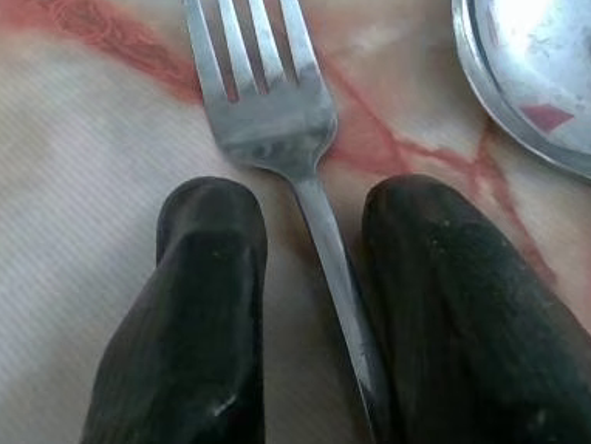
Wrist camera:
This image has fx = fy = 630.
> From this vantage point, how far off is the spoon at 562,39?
Around 12.4 cm
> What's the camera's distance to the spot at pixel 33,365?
Around 9.6 cm
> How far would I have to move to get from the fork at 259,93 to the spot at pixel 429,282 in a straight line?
Around 6.0 cm
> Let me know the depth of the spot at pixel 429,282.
Around 7.9 cm
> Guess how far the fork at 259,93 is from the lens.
Around 12.3 cm
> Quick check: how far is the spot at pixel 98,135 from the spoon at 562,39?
Around 9.1 cm
